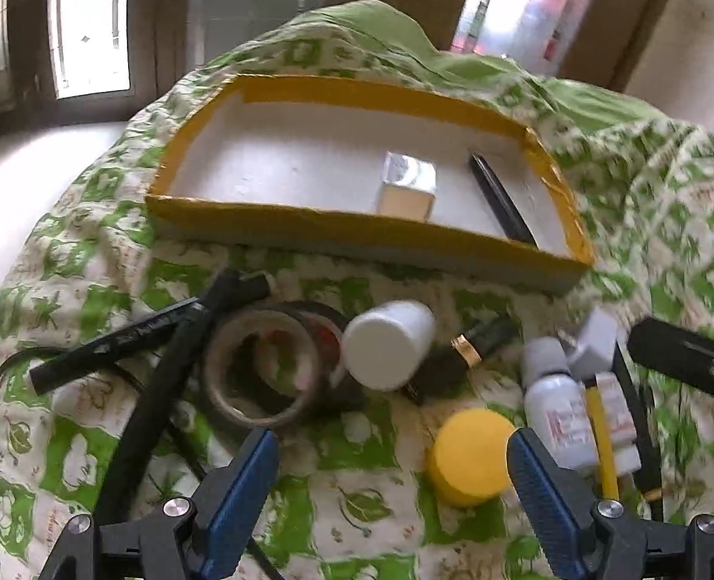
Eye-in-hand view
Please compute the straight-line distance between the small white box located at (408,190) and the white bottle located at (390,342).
The direct distance between the small white box located at (408,190) and the white bottle located at (390,342) works out to 11.5 centimetres.
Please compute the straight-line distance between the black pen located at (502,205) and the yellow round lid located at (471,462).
The direct distance between the black pen located at (502,205) and the yellow round lid located at (471,462) works out to 21.1 centimetres.
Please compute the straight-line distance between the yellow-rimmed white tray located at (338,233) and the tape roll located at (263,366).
The direct distance between the yellow-rimmed white tray located at (338,233) and the tape roll located at (263,366) works out to 8.2 centimetres.
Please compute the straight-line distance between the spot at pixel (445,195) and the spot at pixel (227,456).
The direct distance between the spot at pixel (445,195) and the spot at pixel (227,456) works out to 24.4 centimetres.
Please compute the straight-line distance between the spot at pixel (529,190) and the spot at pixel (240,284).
The direct distance between the spot at pixel (529,190) and the spot at pixel (240,284) works out to 26.6 centimetres.
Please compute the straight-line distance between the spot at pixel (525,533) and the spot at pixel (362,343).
The direct distance between the spot at pixel (525,533) and the spot at pixel (362,343) works out to 12.6 centimetres.
